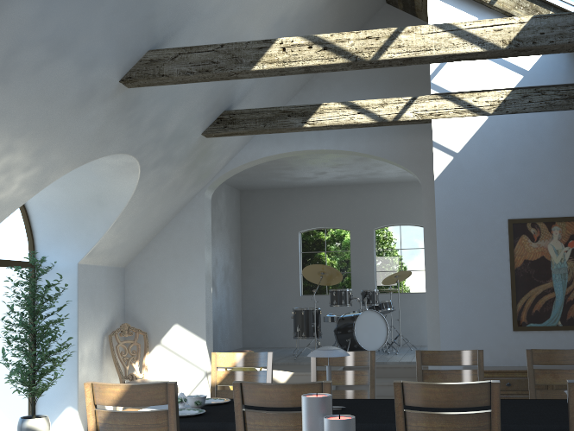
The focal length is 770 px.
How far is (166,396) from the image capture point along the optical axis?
362 cm

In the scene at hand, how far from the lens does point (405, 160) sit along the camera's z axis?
8.72 metres

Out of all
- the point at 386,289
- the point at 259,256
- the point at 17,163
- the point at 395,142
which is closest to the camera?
the point at 17,163

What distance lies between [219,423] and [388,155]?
5.30 m

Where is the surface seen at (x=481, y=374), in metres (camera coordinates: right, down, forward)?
(1.33, 1.08, 5.17)

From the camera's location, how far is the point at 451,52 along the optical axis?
548cm

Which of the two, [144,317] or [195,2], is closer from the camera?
[195,2]

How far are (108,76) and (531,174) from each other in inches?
155

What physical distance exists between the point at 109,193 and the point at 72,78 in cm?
248

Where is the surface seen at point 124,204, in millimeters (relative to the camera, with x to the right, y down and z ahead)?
(-1669, -114, 7927)

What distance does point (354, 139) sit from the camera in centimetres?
887

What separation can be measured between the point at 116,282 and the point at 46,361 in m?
1.73

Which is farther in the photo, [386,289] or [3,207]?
[386,289]

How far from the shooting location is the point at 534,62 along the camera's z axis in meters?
7.27

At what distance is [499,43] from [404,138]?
3.35 meters

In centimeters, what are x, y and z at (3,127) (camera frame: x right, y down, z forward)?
(-197, -61, 538)

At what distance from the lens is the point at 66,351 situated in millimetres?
8099

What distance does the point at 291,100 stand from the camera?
29.8ft

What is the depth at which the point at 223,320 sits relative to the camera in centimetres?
1315

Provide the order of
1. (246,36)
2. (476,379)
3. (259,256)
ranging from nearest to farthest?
(476,379) → (246,36) → (259,256)

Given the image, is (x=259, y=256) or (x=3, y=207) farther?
(x=259, y=256)

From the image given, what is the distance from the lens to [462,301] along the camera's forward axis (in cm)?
718

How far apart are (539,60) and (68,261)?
520 cm
